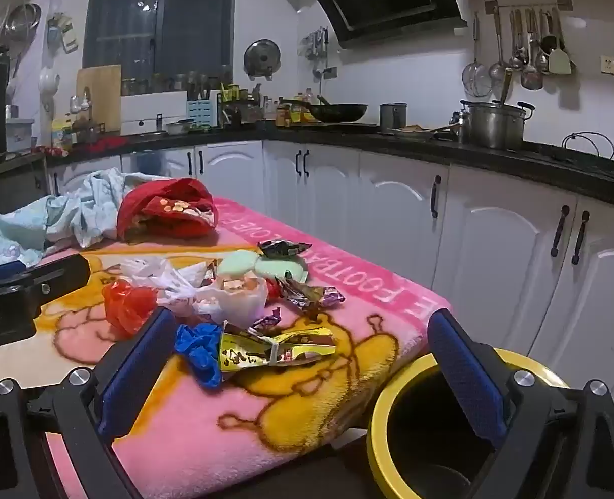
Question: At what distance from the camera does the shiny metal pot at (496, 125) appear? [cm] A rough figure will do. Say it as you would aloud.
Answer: Eighty-eight centimetres.

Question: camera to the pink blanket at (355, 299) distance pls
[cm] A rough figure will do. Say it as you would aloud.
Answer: Forty-one centimetres.

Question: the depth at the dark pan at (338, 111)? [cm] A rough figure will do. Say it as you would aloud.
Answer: One hundred forty-three centimetres.

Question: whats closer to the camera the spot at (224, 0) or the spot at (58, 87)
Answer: The spot at (58, 87).

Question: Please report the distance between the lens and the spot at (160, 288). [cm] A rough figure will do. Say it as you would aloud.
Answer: Thirty-three centimetres.

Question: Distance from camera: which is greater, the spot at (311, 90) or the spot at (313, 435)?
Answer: The spot at (311, 90).

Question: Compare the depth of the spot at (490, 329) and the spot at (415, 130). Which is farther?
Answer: The spot at (415, 130).

